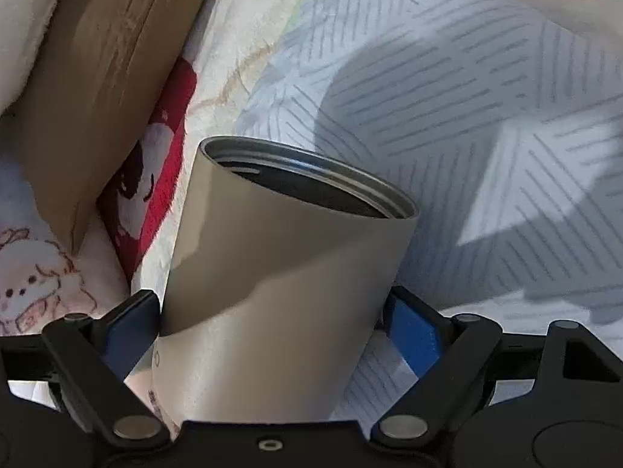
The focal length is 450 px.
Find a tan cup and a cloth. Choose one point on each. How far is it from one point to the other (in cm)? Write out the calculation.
Tan cup: pixel (292, 243), depth: about 10.4 cm
Cloth: pixel (568, 188), depth: about 11.7 cm
Gap across the image: about 8.7 cm
Depth gap = 11.7 - 10.4 = 1.3 cm
Distance = sqrt(gap across the image^2 + depth gap^2) = sqrt(8.7^2 + 1.3^2) = 8.8 cm
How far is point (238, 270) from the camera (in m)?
0.109
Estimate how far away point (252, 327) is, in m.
0.111
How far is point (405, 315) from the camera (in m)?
0.117
